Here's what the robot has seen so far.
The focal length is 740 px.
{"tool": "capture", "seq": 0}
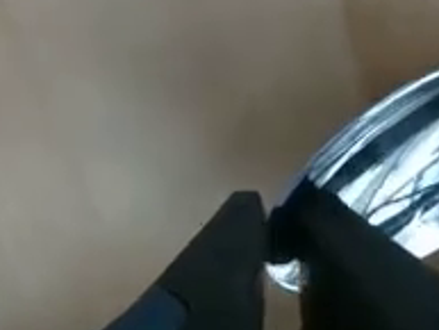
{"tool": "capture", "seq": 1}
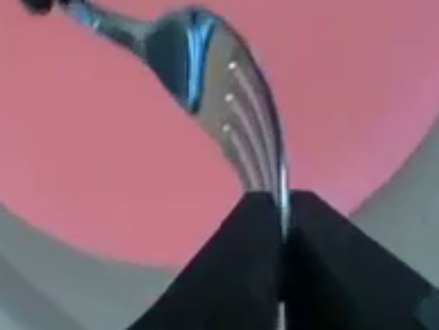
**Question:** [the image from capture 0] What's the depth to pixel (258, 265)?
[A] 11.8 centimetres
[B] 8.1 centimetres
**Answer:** B

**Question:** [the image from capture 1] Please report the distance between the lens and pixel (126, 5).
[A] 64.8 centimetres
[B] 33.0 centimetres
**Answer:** B

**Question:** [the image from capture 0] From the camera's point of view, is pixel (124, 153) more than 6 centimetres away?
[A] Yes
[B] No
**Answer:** A

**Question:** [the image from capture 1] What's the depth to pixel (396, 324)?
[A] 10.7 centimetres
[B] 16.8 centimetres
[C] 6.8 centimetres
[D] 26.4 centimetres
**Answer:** C

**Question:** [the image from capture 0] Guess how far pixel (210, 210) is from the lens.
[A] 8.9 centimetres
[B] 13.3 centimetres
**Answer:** B

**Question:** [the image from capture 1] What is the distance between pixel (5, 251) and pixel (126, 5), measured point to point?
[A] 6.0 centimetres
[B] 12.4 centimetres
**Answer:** B

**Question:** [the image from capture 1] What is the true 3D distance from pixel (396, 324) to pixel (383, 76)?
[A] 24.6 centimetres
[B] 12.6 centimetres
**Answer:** A

